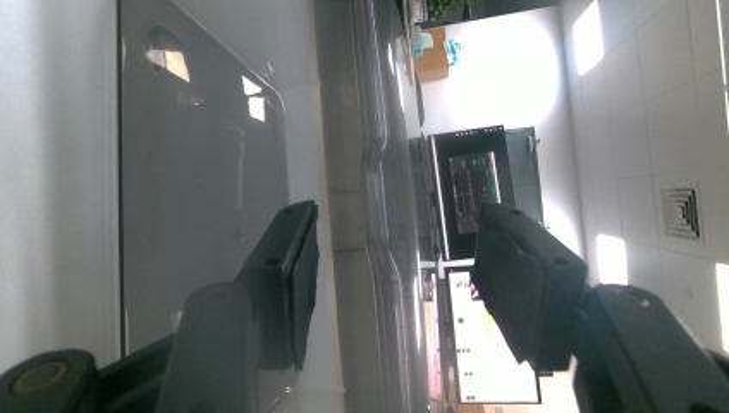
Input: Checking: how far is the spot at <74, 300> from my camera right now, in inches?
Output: That's 5 inches.
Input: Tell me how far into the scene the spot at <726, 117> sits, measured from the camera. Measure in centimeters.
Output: Maybe 220 centimeters.
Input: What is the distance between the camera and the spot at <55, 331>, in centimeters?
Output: Around 11 centimeters.
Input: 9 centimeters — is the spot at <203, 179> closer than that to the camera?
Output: no
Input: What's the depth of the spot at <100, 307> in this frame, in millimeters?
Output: It's about 128 millimeters away.
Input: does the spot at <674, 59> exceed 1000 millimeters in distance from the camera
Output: yes
